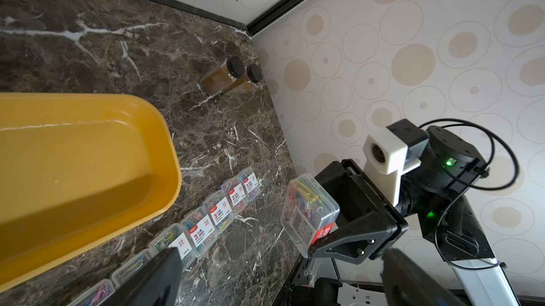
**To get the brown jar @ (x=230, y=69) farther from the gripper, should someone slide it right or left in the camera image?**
Left

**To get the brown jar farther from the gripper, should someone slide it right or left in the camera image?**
Left

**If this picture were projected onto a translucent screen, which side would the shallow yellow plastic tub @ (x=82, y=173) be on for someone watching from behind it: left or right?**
Right

